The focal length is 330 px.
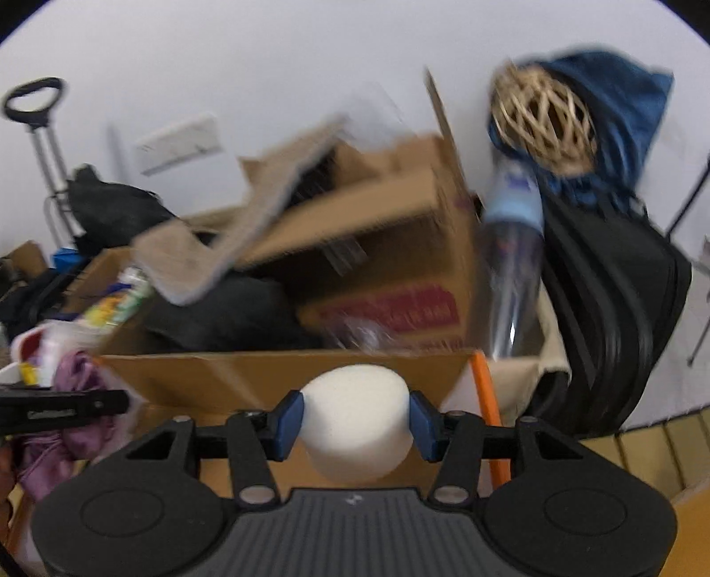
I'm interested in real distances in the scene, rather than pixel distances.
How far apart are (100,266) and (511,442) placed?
1.976 ft

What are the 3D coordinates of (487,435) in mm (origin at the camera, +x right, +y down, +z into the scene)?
(37, 33, 85)

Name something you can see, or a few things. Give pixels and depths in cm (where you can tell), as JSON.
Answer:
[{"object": "water bottle", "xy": [512, 266]}, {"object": "wicker ball", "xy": [543, 120], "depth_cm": 38.3}, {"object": "white foam cylinder", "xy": [357, 417], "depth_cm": 12.0}, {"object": "larger carton", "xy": [386, 248], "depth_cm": 32.9}]

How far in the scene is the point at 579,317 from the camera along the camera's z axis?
226 mm

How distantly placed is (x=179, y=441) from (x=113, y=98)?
93.1 centimetres

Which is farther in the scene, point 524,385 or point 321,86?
point 321,86

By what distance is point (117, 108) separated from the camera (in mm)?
534

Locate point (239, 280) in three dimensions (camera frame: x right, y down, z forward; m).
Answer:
(-0.095, -0.032, 0.256)

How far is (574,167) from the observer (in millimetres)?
406

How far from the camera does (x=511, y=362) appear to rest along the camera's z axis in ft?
0.793

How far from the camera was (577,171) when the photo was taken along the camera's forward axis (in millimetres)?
405

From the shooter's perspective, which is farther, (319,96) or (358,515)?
(319,96)

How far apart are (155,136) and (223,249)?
58.5 centimetres

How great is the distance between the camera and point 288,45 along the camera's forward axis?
470mm

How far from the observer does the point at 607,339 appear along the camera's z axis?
17.6 centimetres

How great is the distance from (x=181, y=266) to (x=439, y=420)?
33.4 cm

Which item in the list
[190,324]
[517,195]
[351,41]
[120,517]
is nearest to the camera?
[120,517]

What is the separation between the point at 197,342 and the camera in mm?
246
